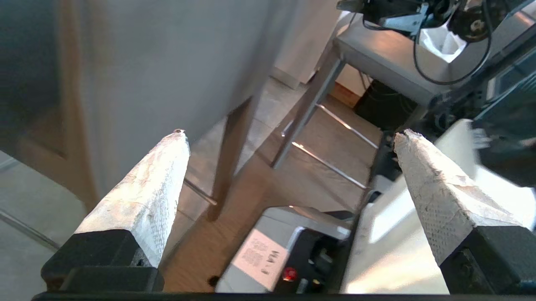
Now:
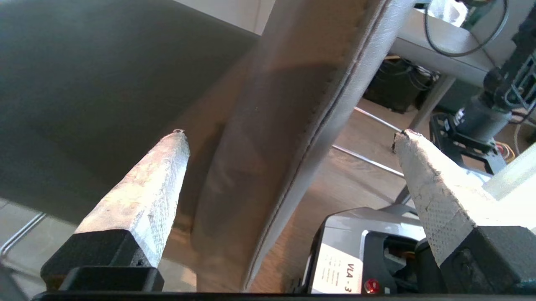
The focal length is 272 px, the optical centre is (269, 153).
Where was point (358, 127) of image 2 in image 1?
[341, 139]
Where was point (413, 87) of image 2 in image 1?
[402, 110]
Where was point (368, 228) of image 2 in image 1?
[304, 225]
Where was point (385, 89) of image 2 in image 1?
[376, 108]
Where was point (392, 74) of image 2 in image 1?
[383, 94]
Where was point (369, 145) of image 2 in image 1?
[347, 158]
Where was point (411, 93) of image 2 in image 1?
[399, 115]
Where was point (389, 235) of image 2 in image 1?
[322, 235]
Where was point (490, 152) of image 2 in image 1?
hidden
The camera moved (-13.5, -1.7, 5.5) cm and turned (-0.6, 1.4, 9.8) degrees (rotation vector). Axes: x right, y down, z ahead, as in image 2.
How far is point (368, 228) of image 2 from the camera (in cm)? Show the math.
Match in image 1: (304, 225)
Lens distortion: small
With the camera's turn undone = (304, 225) rotated by (0.6, -1.4, -9.8) degrees = (309, 215)
Shift in x = 309 − 368 = -59 px
Pixels from centre = 309 − 269 = 40 px
Depth = (focal length × move right − pixels from centre × move ahead) / shift = (272 × (-13.5) − 40 × 5.5) / (-59) = (-3672 − 220) / (-59) = -3892 / (-59) = 66.0 cm
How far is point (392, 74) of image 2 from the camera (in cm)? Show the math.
Match in image 1: (383, 94)
Lens distortion: small
With the camera's turn undone = (383, 94) rotated by (0.6, -1.4, -9.8) degrees = (364, 74)
Shift in x = 364 − 392 = -28 px
Pixels from centre = 364 − 269 = 95 px
Depth = (focal length × move right − pixels from centre × move ahead) / shift = (272 × (-13.5) − 95 × 5.5) / (-28) = (-3672 − 522.5) / (-28) = -4194.5 / (-28) = 149.8 cm
